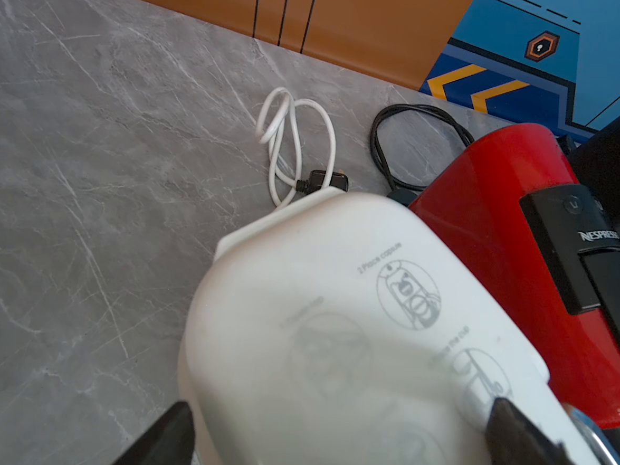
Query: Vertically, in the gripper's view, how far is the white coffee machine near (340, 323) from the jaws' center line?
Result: up: 0.6 inches
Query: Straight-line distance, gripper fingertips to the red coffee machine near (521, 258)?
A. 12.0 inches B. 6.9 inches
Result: B.
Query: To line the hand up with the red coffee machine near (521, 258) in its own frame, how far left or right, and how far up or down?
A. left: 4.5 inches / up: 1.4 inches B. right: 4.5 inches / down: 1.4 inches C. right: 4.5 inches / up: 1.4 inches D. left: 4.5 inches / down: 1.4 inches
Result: B.
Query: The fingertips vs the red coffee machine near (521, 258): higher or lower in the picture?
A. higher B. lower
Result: B.
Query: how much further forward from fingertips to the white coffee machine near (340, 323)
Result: 0.7 inches
